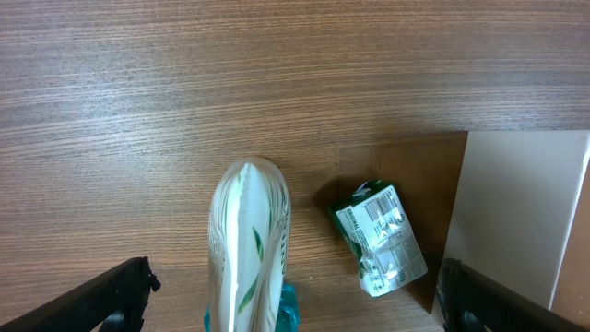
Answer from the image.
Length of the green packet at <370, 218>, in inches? 3.5 in
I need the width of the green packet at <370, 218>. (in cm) 5.1 cm
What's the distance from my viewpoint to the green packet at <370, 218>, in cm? 23.8 cm
